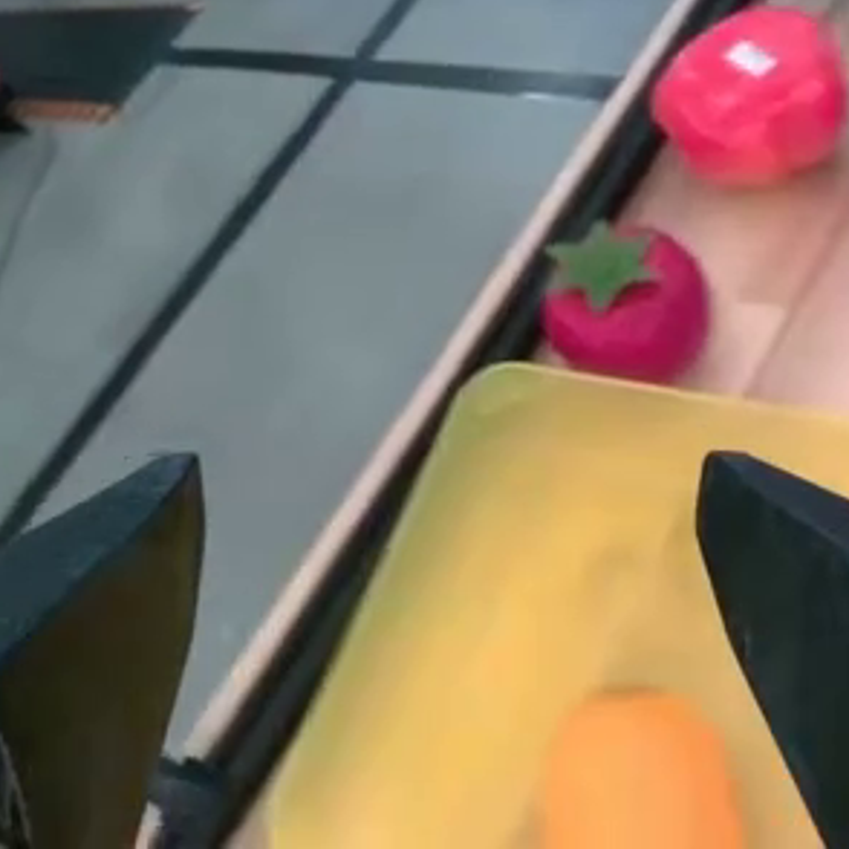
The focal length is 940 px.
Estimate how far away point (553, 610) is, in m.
0.359
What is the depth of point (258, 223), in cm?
199.7
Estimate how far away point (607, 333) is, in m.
0.358
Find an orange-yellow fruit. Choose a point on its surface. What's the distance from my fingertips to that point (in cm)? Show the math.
Where the fingertips would meet: at (451, 502), depth ≈ 11.0 cm
Orange-yellow fruit: at (633, 775), depth ≈ 26.6 cm
Ahead = object depth − fingertip depth = 26.6 − 11.0 = 15.6 cm
Right of the fingertips ≈ 6.7 cm
Down from the fingertips ≈ 10.6 cm
Straight-line distance = √(ahead² + right² + down²) = √(15.6² + 6.7² + 10.6²) = 20.0 cm
